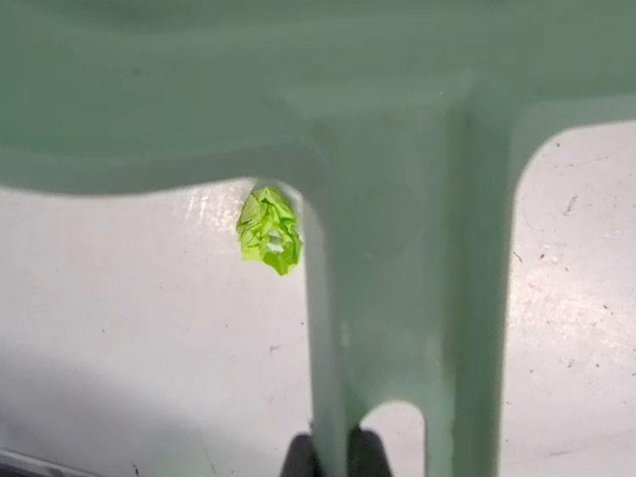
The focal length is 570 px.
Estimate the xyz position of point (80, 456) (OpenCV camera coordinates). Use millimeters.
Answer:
(-104, 87, 274)

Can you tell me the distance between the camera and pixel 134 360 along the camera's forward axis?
0.251m

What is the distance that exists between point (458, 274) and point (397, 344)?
0.013 metres

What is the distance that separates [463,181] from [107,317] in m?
0.200

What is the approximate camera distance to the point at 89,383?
0.846 feet

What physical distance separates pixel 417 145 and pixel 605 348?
191 mm

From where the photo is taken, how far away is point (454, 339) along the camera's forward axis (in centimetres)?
8.6

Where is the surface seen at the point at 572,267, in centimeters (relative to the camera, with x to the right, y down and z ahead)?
(9.7, 0.9, 21.7)

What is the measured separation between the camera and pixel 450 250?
81mm

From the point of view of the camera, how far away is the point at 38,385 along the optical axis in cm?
26.1

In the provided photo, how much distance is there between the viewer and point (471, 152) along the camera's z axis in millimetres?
76

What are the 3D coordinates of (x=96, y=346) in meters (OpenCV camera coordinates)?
(-0.091, 0.040, 0.250)

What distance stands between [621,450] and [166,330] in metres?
0.193

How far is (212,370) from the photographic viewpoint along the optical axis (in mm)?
249

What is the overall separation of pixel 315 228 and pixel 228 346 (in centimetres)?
18.0

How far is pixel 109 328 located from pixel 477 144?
20.6 cm

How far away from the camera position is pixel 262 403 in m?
0.254

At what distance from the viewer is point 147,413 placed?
0.261m
